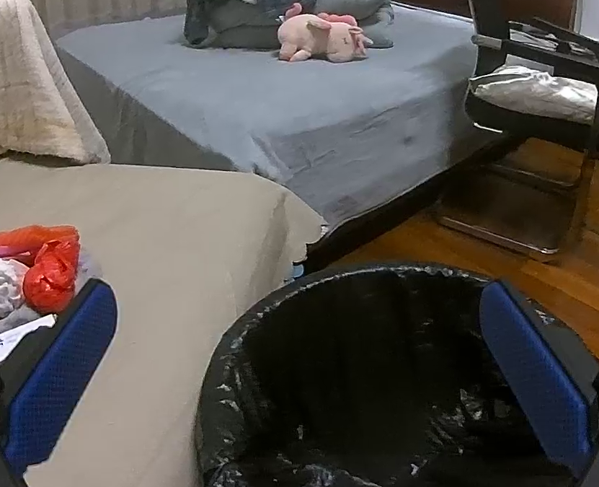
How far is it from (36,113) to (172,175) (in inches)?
10.61

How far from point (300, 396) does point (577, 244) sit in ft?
4.181

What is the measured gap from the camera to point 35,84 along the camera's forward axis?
1.975 ft

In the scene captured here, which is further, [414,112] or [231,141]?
[414,112]

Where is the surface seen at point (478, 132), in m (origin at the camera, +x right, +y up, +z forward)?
(0.653, 0.383, 1.474)

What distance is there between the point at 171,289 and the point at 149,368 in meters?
0.106

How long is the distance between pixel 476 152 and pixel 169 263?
4.434 ft

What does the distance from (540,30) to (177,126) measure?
4.269 feet

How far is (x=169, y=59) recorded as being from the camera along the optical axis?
54.96 inches

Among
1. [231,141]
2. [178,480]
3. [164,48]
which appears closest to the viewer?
[178,480]

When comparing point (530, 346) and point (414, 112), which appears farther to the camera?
point (414, 112)

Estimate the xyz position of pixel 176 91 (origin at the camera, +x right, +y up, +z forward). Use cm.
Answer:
(-33.3, 39.9, 110.2)

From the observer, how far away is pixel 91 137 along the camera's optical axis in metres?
0.757

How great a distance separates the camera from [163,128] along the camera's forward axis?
105.0 centimetres

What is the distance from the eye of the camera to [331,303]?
0.457 meters

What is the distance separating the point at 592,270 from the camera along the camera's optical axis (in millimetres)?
1197

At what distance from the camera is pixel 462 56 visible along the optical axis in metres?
1.470

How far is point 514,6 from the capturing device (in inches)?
77.14

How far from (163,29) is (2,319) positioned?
1919 mm

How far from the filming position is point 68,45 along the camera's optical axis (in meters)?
1.703

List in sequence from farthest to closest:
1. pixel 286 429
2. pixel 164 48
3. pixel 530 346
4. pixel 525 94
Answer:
1. pixel 164 48
2. pixel 525 94
3. pixel 286 429
4. pixel 530 346

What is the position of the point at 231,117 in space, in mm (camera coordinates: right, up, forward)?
(-149, 272, 930)

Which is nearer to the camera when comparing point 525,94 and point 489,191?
point 525,94
